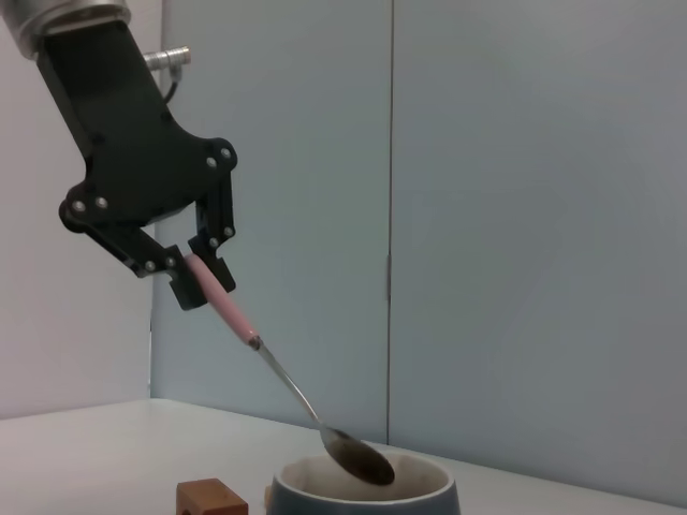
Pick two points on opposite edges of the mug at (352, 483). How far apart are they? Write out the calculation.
Physical span ≈ 7.3 cm
Endpoints: (273, 483), (454, 483)
Span in pixels = 454 − 273 = 181 px
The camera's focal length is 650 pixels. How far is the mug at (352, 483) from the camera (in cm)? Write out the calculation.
Depth = focal length × physical span ÷ span in pixels = 650 × 7.3 ÷ 181 = 26.2 cm
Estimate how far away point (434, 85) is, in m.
0.676
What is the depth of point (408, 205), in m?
0.690
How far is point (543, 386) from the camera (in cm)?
59.6
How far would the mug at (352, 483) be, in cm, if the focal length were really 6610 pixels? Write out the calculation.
Depth = focal length × physical span ÷ span in pixels = 6610 × 7.3 ÷ 181 = 266.6 cm
